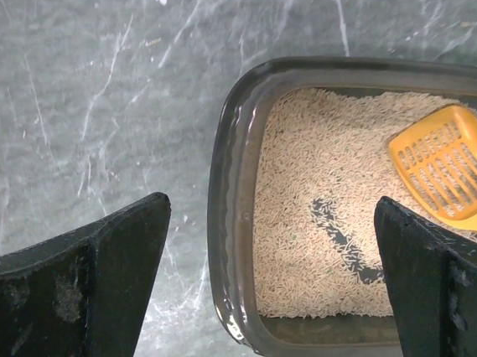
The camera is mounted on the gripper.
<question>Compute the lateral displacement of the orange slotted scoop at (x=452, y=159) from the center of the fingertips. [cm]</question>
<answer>Probably 18.0 cm to the right.</answer>
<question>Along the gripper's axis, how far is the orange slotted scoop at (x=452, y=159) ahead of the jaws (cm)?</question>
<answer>That'd be 15.9 cm.</answer>
